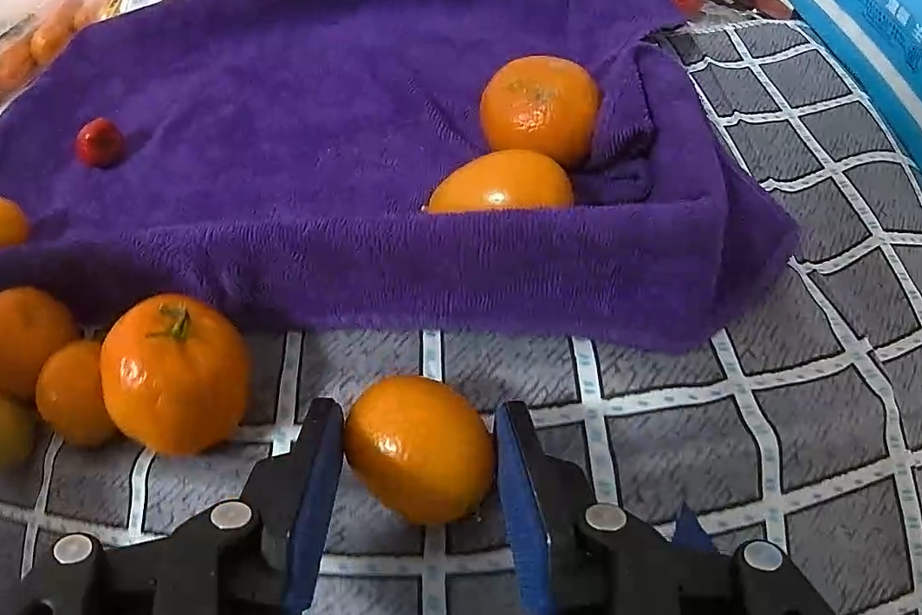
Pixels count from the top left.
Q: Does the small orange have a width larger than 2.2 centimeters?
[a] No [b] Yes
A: [b] Yes
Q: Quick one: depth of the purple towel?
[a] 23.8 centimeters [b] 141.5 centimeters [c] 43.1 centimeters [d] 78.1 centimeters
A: [a] 23.8 centimeters
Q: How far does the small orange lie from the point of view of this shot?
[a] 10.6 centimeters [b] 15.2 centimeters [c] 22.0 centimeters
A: [a] 10.6 centimeters
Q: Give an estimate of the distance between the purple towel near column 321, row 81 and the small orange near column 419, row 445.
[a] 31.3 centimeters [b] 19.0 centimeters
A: [b] 19.0 centimeters
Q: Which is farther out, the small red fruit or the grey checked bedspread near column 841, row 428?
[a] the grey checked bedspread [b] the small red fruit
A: [b] the small red fruit
